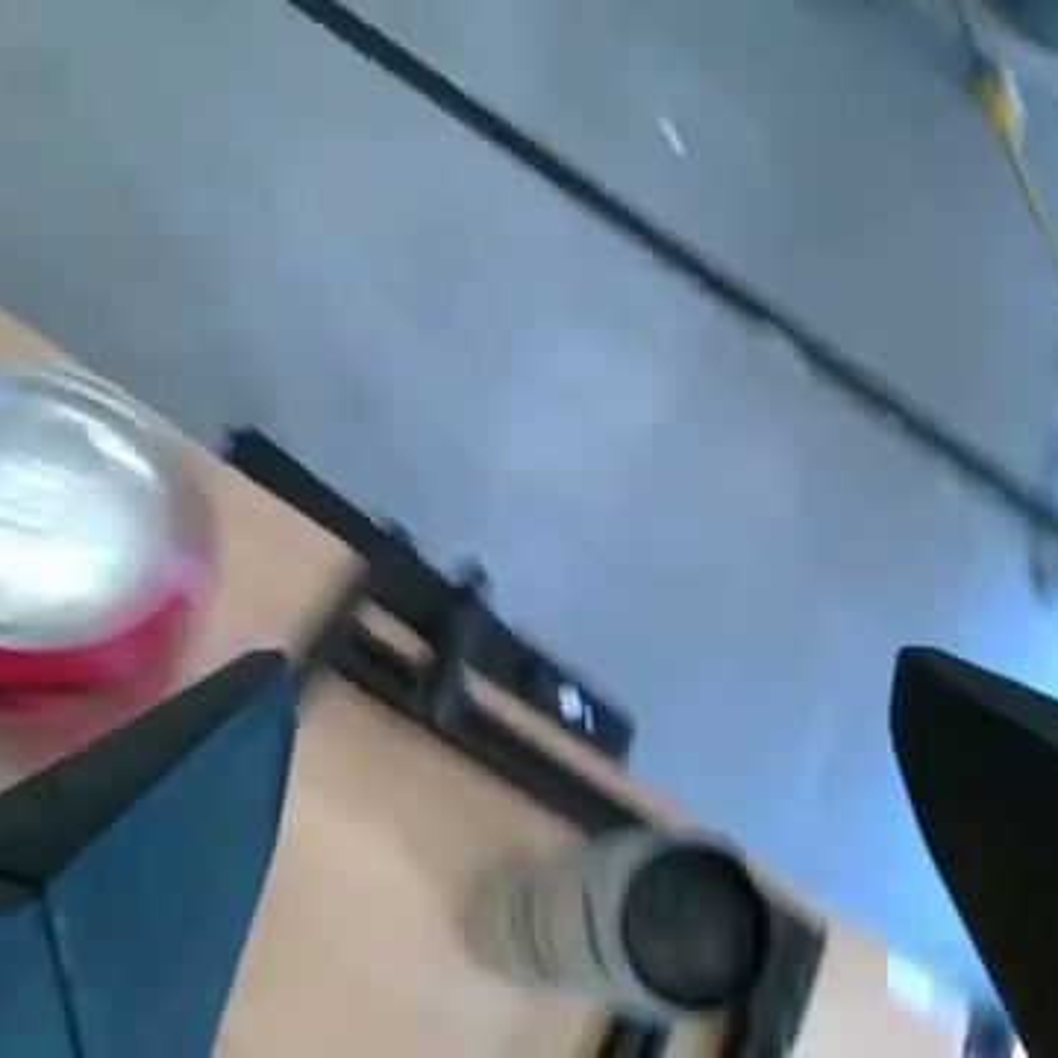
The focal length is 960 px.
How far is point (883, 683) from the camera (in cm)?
151.8
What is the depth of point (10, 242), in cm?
125.4
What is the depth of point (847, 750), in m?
1.46
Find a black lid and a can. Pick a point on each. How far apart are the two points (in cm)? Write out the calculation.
Black lid: at (697, 915), depth ~ 32.9 cm
Can: at (19, 515), depth ~ 16.2 cm
Difference across the image ~ 20.1 cm
Depth difference = 32.9 - 16.2 = 16.7 cm
Straight-line distance = sqrt(difference across the image**2 + depth difference**2) = sqrt(20.1**2 + 16.7**2) = 26.1 cm
